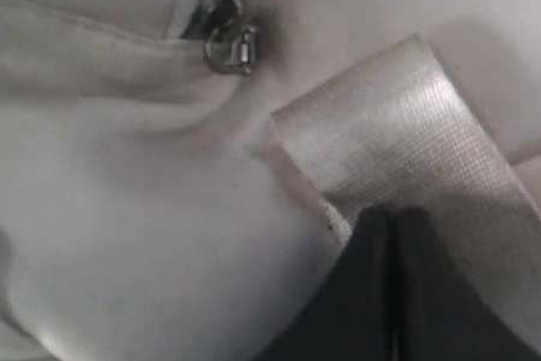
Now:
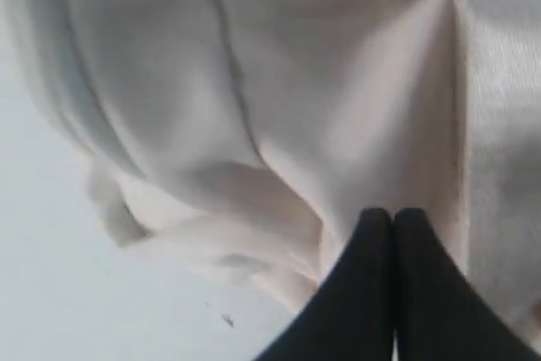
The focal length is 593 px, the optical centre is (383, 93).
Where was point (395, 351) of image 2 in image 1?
on the gripper
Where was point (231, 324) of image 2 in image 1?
out of view
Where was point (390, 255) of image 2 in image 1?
on the gripper
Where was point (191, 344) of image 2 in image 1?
out of view
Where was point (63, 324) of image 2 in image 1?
out of view
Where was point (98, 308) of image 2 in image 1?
out of view
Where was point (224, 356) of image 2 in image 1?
out of view
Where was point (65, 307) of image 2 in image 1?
out of view
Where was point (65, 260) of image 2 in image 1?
out of view
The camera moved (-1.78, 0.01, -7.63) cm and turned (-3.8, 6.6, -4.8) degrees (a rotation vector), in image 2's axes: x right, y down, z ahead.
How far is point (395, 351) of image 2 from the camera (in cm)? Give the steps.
Match in image 1: it moves with the camera, so can't triangulate
Depth: about 9.6 cm
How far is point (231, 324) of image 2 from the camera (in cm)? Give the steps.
Match in image 1: out of view, so can't triangulate
Depth: about 25.0 cm
